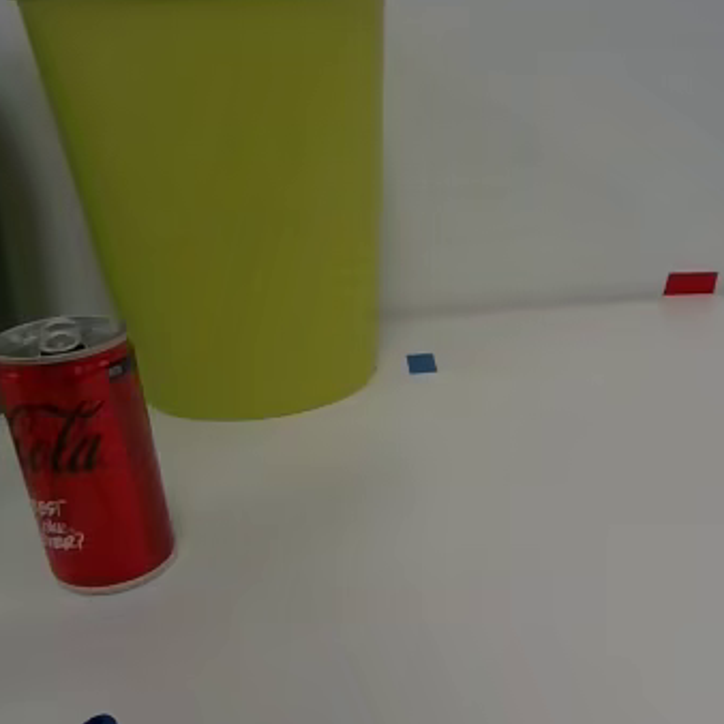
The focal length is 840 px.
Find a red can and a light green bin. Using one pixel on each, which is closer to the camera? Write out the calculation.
Red can: pixel (82, 455), depth: about 32.1 cm
Light green bin: pixel (221, 189), depth: about 43.4 cm
Comparison: 32.1 < 43.4
Closer: red can
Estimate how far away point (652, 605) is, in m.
0.332
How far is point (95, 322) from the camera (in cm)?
34.1
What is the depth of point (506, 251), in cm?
66.3
